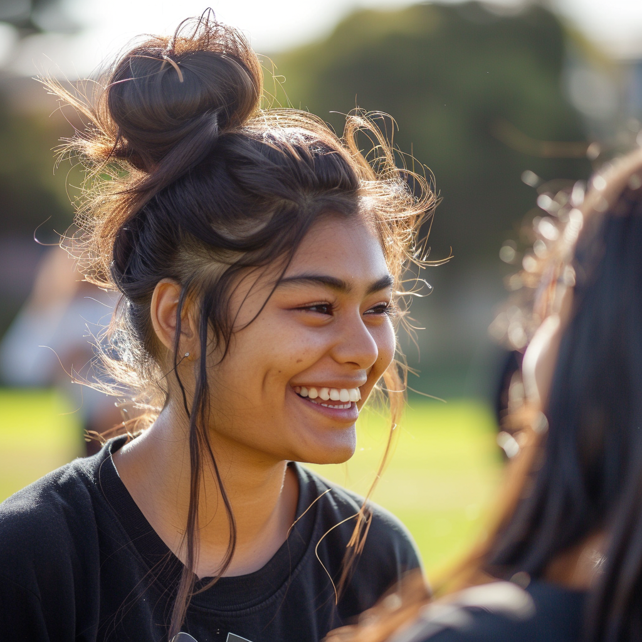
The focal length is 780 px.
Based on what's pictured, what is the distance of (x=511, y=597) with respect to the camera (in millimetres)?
1331

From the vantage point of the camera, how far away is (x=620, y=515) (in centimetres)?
133

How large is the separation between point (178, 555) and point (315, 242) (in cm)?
102

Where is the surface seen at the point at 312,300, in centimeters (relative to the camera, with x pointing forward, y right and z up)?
(232, -3, 6)

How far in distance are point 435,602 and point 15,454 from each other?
9964 millimetres

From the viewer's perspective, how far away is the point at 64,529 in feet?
7.02

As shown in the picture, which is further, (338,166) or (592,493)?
(338,166)

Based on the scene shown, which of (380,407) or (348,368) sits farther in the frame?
(380,407)

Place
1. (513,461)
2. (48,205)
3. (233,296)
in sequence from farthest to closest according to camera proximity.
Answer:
(48,205), (233,296), (513,461)

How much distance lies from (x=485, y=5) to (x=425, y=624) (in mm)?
36919

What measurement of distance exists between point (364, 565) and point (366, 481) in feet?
1.54

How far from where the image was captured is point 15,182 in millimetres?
29219

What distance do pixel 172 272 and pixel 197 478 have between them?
2.11 feet

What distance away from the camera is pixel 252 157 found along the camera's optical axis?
7.97ft

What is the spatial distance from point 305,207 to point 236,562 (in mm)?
1122

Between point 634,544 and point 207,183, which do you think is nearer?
point 634,544

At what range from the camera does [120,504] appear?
2.27 m

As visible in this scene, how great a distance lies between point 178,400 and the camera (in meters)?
2.49

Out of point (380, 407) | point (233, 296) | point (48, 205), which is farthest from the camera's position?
point (48, 205)

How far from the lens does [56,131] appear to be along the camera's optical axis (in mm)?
26719

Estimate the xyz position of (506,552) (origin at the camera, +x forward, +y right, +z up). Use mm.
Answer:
(1409, 336, -419)

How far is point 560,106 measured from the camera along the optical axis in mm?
32312

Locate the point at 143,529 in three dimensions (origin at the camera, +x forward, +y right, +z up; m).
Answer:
(2.25, -0.51, -0.60)
